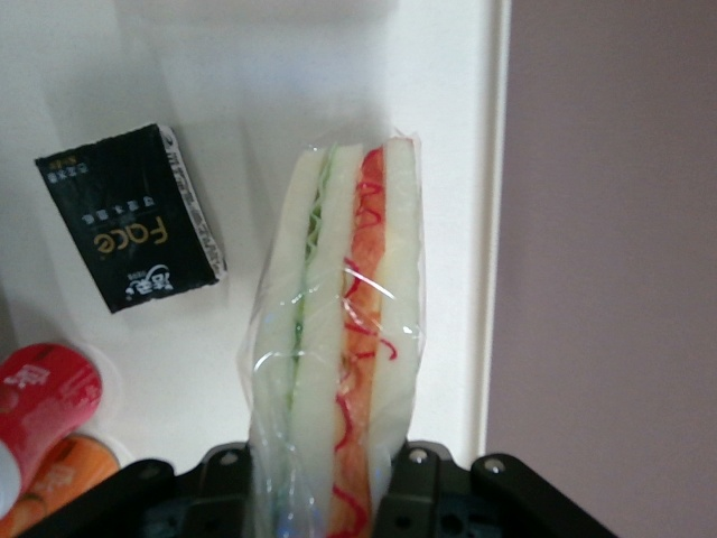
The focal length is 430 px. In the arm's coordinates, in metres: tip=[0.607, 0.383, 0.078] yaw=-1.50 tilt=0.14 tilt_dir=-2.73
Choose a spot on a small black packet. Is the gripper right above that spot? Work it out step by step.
Small black packet: at (120, 189)
Spot straight below the gripper: (338, 331)
Offset right in the picture ≈ -0.088 m
Offset up in the picture ≈ 0.079 m
Picture right, in the arm's axes = (cos(yaw), sin(yaw)) = (cos(-1.50), sin(-1.50)) = (0.071, -0.997)
Picture up, in the arm's axes = (-sin(yaw), cos(yaw)) = (0.997, 0.071)
Move = offset right × picture right + offset up × picture up = -0.088 × (0.071, -0.997) + 0.079 × (0.997, 0.071) = (0.073, 0.093) m
Target = tip + move = (0.607, 0.383) + (0.073, 0.093) = (0.680, 0.476) m
Distance to move = √(0.073² + 0.093²) = 0.118 m
Lined up (within 0.02 m)? 0.118 ≥ 0.02, so no
